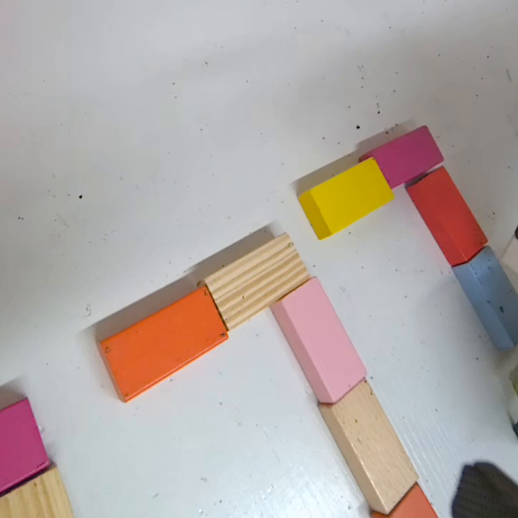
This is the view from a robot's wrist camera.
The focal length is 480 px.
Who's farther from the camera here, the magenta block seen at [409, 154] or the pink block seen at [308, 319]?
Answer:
The more distant is the magenta block.
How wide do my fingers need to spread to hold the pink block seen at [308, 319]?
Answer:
Something like 32 mm.
